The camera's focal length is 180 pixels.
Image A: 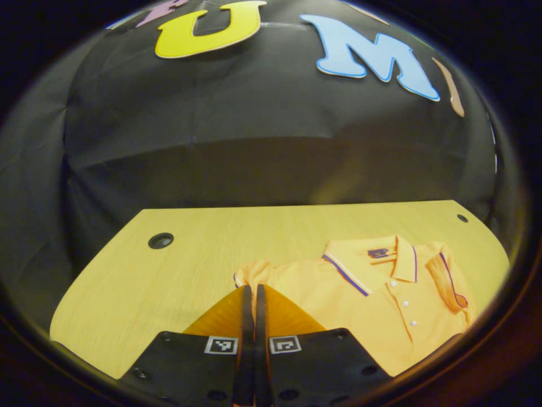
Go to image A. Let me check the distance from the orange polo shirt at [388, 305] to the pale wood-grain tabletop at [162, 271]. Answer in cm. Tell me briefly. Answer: Looks like 33.3 centimetres.
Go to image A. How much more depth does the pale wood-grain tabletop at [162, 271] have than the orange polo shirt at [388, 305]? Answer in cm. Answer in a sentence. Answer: It's 6.7 centimetres farther away.
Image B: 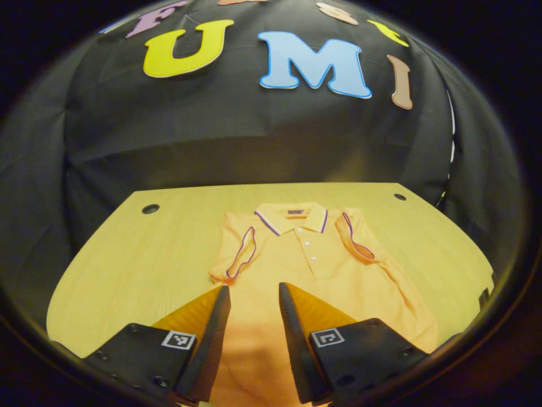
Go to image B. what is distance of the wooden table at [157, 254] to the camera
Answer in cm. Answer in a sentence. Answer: I'd estimate 29.3 centimetres.
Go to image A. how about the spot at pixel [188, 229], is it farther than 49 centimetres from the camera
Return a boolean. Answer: False
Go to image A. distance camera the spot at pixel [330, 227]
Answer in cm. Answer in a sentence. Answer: That's 34.6 centimetres.
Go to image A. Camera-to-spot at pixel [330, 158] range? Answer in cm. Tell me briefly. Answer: About 36.8 centimetres.
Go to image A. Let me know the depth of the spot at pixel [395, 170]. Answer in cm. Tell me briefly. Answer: Maybe 38.4 centimetres.
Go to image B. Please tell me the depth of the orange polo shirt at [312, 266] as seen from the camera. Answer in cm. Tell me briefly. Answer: Approximately 29.6 centimetres.
